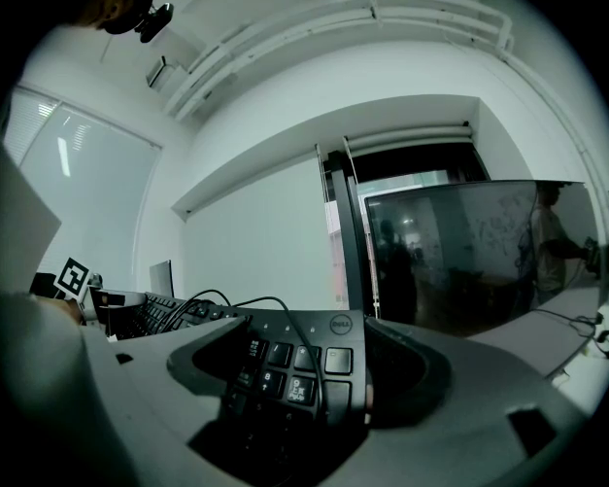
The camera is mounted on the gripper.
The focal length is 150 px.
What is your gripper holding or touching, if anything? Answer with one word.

Keyboard

From the spot at 283,286, how far is the keyboard near 296,375? In centimetres, please.

56.5 cm

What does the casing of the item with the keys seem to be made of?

Black plastic

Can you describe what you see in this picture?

A fisheye view of a white-walled room shows a black Dell keyboard between the gripper's jaws, with cables, a black-and-white square marker on the left and a large dark screen on the right reflecting a person.

